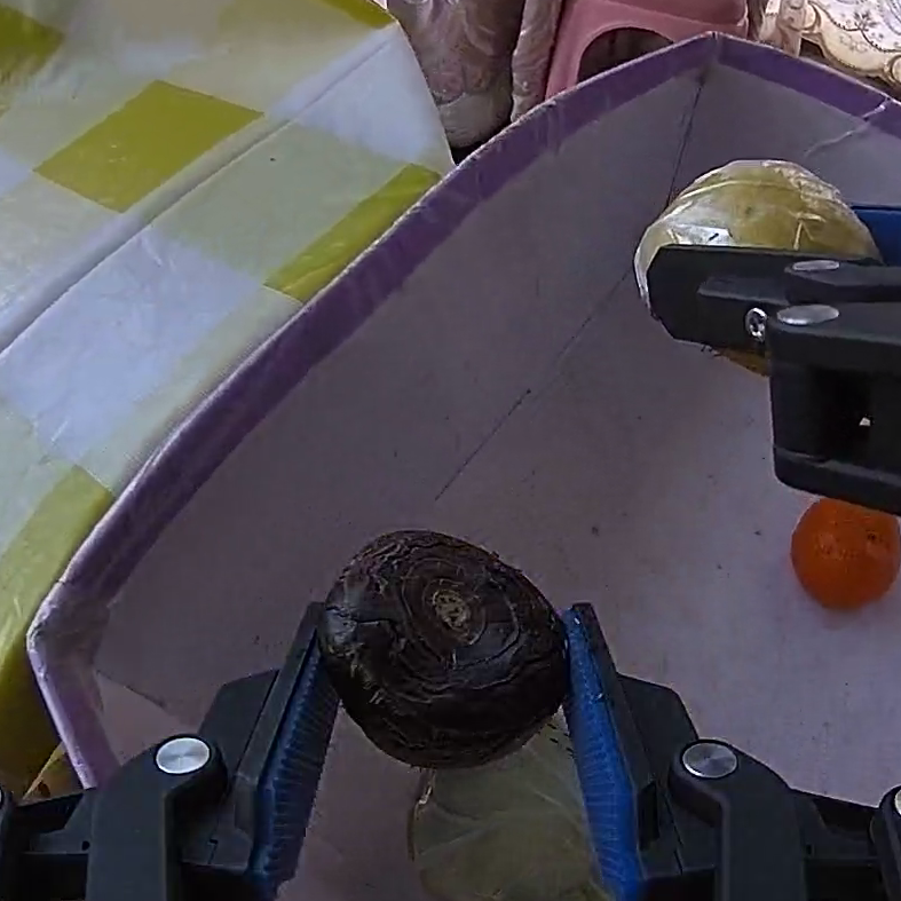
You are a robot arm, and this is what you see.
In a horizontally flipped copy of this photo, which side would the orange at 844,552 be on compared with the dark brown fruit at 443,650, right or left? Answer: left
If a tool sweeps the dark brown fruit at 443,650 rightward in the camera image, does the dark brown fruit at 443,650 get closer to the orange at 844,552? Answer: yes
